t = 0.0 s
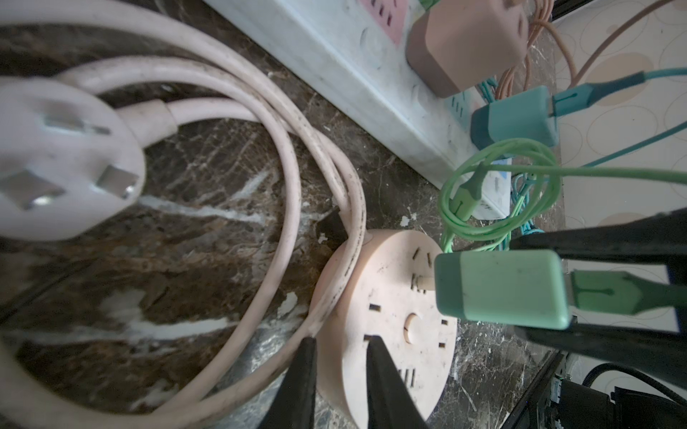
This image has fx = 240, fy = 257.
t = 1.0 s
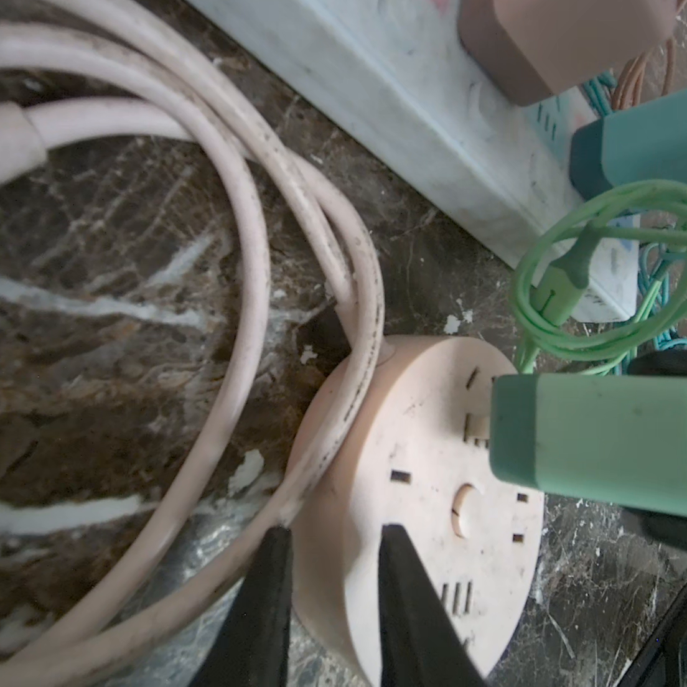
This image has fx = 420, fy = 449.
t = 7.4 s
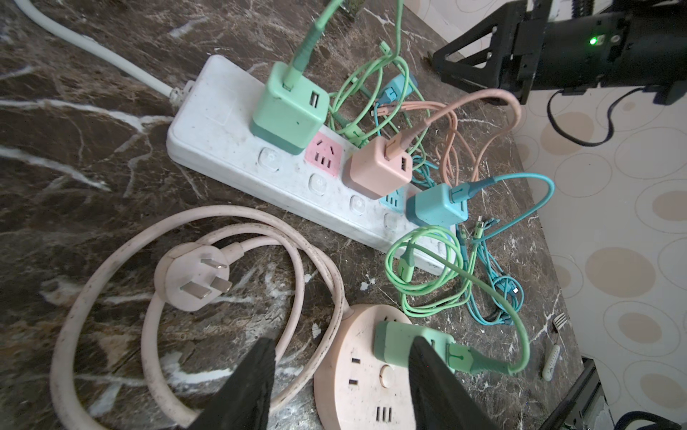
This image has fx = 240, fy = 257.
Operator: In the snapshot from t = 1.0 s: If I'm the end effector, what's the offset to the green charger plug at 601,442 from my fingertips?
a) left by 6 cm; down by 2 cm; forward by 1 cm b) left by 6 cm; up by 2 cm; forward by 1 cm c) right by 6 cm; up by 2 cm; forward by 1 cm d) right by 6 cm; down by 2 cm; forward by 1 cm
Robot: c)
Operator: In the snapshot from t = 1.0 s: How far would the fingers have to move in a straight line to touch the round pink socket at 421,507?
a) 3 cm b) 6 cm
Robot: a)
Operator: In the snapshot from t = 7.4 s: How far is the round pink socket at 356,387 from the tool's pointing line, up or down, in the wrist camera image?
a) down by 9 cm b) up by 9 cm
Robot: a)
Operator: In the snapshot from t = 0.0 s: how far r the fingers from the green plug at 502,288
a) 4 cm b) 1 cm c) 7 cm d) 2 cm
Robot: c)
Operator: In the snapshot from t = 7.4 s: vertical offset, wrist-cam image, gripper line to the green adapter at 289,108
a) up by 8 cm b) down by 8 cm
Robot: a)
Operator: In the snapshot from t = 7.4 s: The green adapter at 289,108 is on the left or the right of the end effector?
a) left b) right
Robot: a)
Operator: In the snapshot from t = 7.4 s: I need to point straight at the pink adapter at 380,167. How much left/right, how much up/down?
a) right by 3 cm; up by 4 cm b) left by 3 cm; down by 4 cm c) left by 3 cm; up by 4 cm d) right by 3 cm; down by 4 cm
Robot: a)
